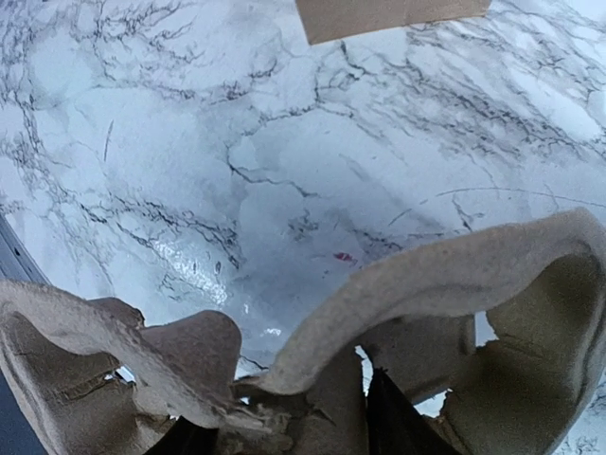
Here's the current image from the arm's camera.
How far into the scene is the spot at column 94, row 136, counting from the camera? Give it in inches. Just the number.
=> 7.9
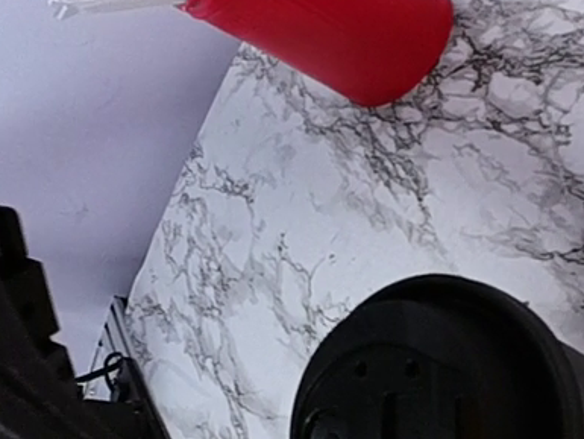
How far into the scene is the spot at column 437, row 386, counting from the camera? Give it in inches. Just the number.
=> 4.2
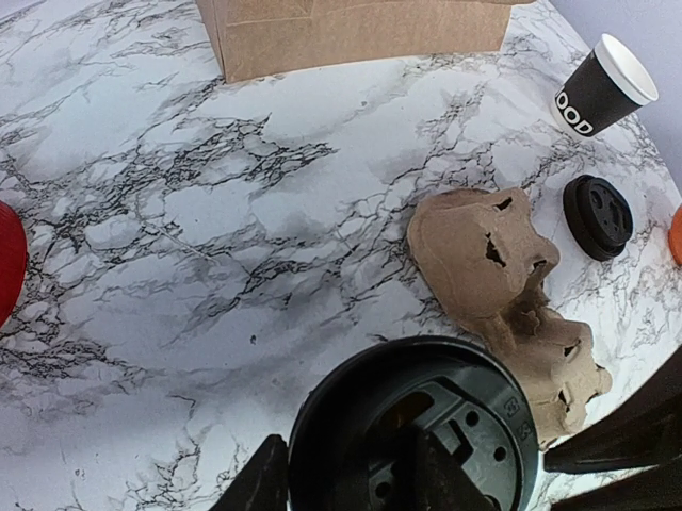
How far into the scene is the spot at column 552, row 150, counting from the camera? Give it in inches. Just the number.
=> 12.7
